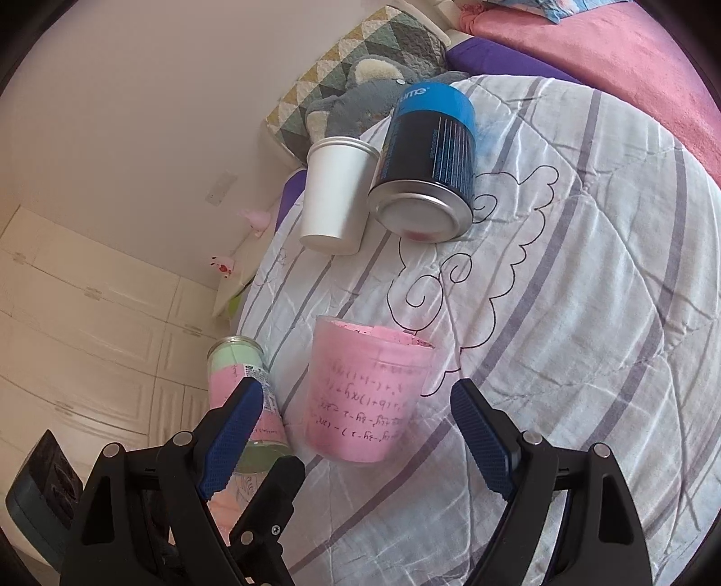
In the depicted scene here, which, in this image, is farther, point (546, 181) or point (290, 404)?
point (290, 404)

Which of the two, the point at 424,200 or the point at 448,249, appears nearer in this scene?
the point at 424,200

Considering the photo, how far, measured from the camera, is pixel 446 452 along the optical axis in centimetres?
12.7

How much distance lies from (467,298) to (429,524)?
131 mm

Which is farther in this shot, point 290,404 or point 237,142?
point 237,142

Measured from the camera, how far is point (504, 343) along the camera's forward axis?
0.409 feet

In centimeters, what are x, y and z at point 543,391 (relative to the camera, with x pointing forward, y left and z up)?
(10.1, -8.5, -3.7)

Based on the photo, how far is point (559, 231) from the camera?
0.376ft

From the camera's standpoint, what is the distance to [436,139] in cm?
13.5

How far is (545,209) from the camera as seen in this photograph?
0.405ft

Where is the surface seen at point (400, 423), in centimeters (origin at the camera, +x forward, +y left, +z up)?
(13.1, -2.3, -5.8)

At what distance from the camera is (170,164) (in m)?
1.04

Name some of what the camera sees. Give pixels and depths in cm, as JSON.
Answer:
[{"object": "striped quilt", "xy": [563, 316], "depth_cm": 10.4}]

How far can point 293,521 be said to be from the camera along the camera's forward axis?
18.7cm

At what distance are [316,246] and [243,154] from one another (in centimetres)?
118.2

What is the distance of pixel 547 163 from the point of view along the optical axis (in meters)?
0.13

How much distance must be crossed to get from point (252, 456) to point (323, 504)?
7.2 centimetres

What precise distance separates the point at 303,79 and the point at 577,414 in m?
1.13
